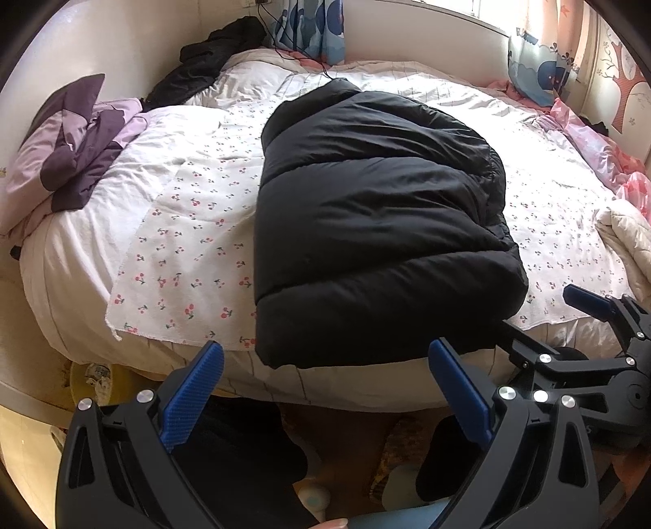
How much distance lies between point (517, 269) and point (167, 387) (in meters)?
0.214

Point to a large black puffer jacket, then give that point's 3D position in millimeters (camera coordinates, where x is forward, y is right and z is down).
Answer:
(374,227), at (151, 30, -28)

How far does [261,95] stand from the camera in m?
0.614

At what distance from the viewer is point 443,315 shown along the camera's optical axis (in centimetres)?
14.7

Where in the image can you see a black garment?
(212, 53)

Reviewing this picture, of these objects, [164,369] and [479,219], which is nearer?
[479,219]

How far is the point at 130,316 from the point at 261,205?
213mm

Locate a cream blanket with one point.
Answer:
(627, 232)

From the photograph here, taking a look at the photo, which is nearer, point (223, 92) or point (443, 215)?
point (443, 215)

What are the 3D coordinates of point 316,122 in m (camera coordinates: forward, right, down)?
(0.220, -0.009, -0.150)

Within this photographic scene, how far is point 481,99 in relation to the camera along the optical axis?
64.0 cm

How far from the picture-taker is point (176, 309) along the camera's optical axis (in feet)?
0.831

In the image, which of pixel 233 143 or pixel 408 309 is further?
pixel 233 143

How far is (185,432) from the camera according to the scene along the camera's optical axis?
0.215 feet

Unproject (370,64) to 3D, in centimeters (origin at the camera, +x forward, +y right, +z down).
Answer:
(76.0, 18.4, -86.0)

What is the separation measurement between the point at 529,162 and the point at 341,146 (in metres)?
0.619

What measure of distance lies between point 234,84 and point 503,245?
823 mm

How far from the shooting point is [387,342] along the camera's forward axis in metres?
0.155

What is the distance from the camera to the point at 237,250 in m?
0.303

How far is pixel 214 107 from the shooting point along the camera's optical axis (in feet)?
1.888
